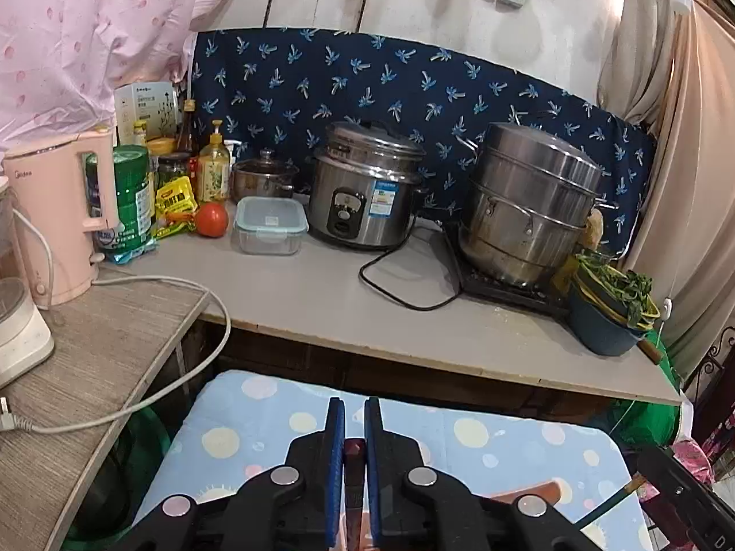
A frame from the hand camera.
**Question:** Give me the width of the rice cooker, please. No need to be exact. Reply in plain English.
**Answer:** Somewhere near 23 cm.

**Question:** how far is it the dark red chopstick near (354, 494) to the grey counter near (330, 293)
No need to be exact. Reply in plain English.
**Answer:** Approximately 53 cm.

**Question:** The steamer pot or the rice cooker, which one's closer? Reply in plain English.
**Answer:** The steamer pot is closest.

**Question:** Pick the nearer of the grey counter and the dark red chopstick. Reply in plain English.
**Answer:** Closer: the dark red chopstick

